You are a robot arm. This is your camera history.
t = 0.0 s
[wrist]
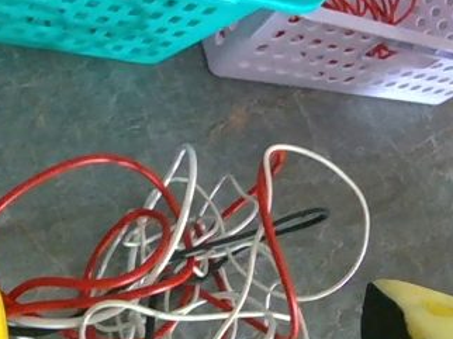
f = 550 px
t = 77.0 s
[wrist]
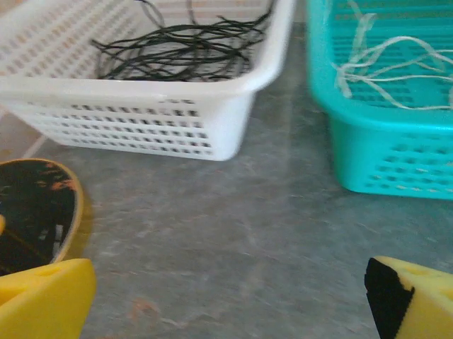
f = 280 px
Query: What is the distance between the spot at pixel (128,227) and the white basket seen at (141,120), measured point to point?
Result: 8.7 centimetres
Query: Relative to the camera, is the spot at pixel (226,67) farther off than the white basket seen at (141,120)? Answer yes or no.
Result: yes
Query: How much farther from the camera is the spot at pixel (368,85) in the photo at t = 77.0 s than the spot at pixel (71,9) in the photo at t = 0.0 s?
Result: 7.4 centimetres
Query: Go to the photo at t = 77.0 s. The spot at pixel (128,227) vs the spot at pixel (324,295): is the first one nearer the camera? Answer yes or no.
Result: no
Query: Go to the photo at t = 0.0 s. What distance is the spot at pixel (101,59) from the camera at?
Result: 29.9 centimetres
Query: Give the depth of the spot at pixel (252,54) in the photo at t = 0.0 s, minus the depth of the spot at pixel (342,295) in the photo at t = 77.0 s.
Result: 14.7 centimetres
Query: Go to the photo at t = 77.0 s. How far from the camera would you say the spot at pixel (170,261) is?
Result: 20.2 centimetres
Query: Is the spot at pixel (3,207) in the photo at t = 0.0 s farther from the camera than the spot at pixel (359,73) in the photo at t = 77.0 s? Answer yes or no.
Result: no
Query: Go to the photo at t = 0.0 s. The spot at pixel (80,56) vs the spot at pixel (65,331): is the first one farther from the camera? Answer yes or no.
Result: yes
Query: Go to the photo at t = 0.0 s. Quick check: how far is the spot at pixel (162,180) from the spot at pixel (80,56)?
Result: 8.2 centimetres
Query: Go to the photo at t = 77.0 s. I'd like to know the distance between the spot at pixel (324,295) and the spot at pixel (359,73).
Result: 25.5 centimetres
